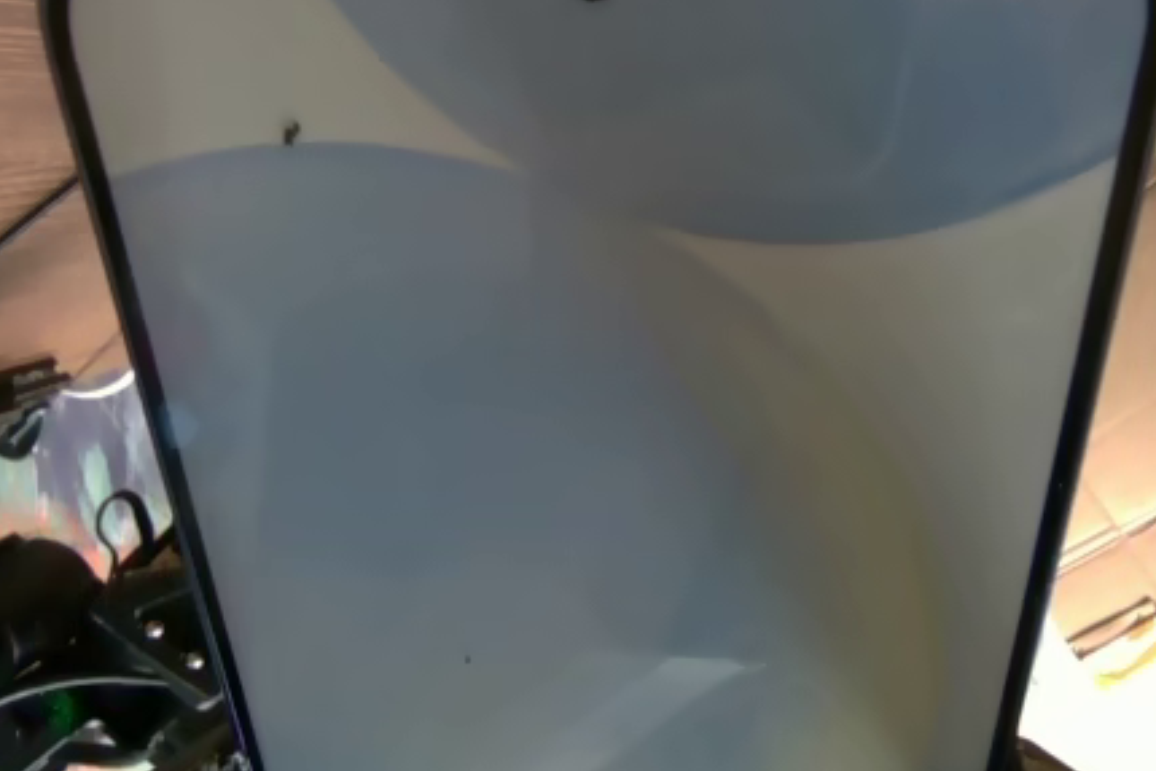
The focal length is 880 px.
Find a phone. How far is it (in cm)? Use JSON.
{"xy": [616, 259], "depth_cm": 6.5}
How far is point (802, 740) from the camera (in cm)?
8.1
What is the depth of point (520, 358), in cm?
6.8
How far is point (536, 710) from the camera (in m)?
0.081
